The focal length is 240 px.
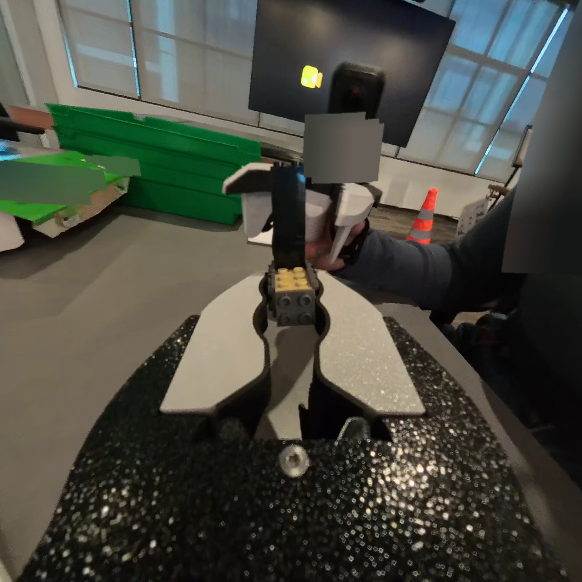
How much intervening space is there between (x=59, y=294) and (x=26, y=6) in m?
4.485

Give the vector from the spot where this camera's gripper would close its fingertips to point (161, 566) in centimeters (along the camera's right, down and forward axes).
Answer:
(-2.0, 5.1, -10.7)

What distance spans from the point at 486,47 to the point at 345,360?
5.052 metres

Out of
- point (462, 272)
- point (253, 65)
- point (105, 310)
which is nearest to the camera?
point (105, 310)

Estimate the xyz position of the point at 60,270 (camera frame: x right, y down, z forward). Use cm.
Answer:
(-23.9, -2.1, 25.3)

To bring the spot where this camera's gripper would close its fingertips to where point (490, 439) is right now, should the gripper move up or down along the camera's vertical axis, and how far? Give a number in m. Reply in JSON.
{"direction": "down", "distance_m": 0.044}

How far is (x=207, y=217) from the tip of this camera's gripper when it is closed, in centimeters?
35.1

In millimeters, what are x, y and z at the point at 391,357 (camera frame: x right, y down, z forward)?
(32, 21, 78)

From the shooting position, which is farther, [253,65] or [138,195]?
[253,65]

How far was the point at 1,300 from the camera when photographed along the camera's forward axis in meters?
0.206

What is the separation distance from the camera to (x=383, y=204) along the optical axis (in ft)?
12.965

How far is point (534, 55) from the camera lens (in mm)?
3215

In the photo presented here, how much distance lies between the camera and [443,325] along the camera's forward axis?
0.423 m

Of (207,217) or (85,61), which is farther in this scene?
(85,61)

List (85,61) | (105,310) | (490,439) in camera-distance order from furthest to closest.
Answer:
(85,61) > (105,310) > (490,439)

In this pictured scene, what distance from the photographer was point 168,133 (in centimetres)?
35.7

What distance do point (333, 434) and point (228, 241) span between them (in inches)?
12.27

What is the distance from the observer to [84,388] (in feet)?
0.528

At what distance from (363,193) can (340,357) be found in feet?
0.431

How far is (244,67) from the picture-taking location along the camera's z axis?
309.5 centimetres

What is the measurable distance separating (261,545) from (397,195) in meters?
4.495

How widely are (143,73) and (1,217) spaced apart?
4.138 metres

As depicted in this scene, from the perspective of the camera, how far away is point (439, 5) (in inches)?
115.24

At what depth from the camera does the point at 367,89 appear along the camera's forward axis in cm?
20.5

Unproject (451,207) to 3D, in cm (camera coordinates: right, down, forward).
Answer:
(268.7, -140.1, 409.5)

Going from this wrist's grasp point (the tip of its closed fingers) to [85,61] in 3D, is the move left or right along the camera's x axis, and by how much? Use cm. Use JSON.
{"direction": "left", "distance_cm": 245.0}

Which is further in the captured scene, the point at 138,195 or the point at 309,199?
the point at 138,195
